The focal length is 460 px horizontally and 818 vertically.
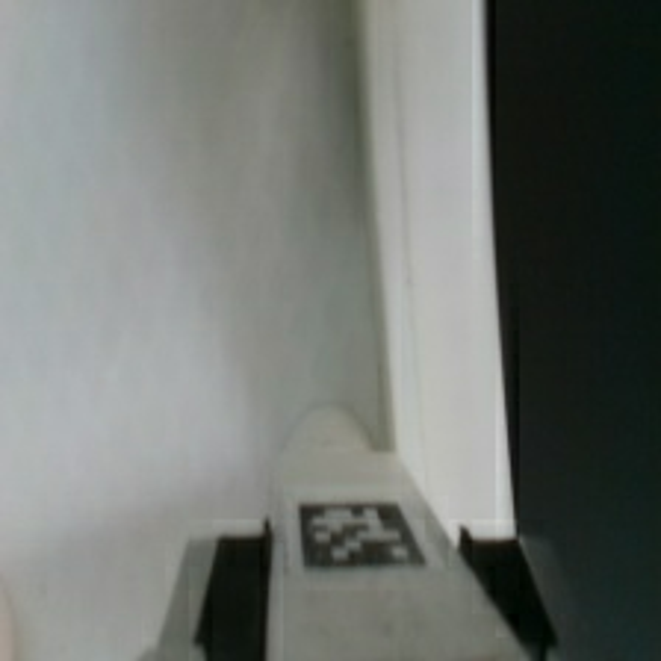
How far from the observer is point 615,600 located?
149 millimetres

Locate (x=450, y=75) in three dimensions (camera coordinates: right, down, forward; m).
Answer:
(0.027, -0.033, 0.110)

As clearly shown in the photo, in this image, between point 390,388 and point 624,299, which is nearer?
point 390,388

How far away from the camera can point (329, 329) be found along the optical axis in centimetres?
13.9

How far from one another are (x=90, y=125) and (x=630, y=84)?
157mm

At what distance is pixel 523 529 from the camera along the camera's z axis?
0.147m

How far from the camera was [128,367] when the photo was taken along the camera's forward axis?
0.138 metres

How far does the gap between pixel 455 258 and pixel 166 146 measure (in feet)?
0.272

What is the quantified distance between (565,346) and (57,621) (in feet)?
0.533

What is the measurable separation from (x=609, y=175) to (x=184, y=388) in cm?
13.2

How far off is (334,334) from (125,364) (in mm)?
62

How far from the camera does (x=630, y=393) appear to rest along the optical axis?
145mm

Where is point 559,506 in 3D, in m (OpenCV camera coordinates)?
(0.070, 0.032, 0.146)

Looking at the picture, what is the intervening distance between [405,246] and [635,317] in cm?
8.2

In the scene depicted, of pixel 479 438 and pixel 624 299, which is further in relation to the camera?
pixel 624 299

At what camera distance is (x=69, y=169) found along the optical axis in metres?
0.134

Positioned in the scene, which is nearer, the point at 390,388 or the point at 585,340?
the point at 390,388

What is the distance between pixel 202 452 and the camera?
141mm

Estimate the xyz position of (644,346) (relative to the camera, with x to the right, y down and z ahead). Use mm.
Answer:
(95, 4, 144)

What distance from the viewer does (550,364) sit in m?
0.143

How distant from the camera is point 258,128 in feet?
0.441
